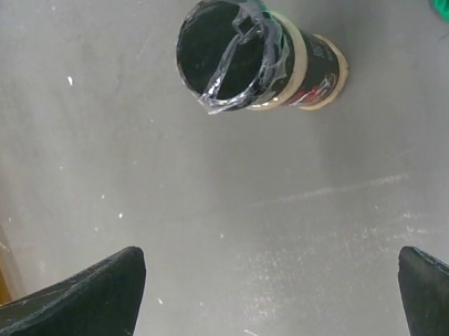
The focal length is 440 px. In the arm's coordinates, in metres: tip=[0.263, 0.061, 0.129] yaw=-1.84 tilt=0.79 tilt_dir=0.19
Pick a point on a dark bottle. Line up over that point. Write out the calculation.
Dark bottle: at (250, 52)
Going straight down, the gripper lands at: (354, 199)
Offset right in the picture ≈ -0.012 m
Offset up in the picture ≈ 0.068 m
Picture right, in the arm's axes = (cos(yaw), sin(yaw)) = (cos(-1.84), sin(-1.84)) = (-0.266, -0.964)
Picture up, in the arm's axes = (-sin(yaw), cos(yaw)) = (0.964, -0.266)
Move = offset right × picture right + offset up × picture up = -0.012 × (-0.266, -0.964) + 0.068 × (0.964, -0.266) = (0.069, -0.007) m
Goal = tip + move = (0.263, 0.061) + (0.069, -0.007) = (0.332, 0.054) m
Distance to move = √(0.069² + (-0.007)²) = 0.069 m
Lined up before moving (within 0.02 m)? 0.069 ≥ 0.02, so no
